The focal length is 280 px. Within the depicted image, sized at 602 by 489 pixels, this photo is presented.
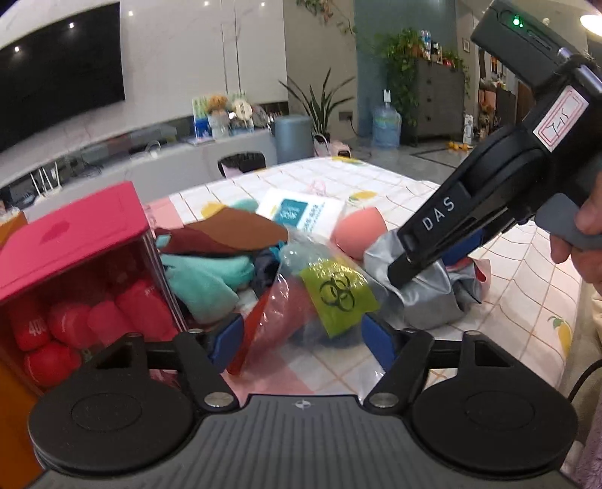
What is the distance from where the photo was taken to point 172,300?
5.70 inches

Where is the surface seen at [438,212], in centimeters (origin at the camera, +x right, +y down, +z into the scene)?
(6.4, -1.8, 12.0)

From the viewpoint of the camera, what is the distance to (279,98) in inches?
73.27

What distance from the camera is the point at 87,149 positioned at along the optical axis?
1251 mm

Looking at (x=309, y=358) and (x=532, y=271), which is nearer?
(x=309, y=358)

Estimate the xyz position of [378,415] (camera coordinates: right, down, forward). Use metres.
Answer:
(0.017, 0.036, 0.053)

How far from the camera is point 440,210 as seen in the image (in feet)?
0.389

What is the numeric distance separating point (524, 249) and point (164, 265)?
39.5 centimetres

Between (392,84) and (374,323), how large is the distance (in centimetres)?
285.8

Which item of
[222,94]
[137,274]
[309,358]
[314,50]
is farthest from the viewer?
[314,50]

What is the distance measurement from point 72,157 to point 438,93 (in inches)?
128.84

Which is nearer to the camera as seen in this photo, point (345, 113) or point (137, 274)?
point (137, 274)

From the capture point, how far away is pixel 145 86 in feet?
4.239

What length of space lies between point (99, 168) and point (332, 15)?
82.85 inches

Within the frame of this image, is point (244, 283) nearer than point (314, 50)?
Yes

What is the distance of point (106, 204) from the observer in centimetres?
14.4

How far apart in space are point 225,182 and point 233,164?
3.021ft

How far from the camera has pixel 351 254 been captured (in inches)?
10.23

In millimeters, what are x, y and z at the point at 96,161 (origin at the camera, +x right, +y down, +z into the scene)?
(-1253, -547, 1324)

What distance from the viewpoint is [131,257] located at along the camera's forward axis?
11.7 centimetres

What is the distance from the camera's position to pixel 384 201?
0.395 metres

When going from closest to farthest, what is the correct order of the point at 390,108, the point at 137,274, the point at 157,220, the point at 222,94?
the point at 137,274, the point at 157,220, the point at 222,94, the point at 390,108

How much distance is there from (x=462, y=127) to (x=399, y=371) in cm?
388.2
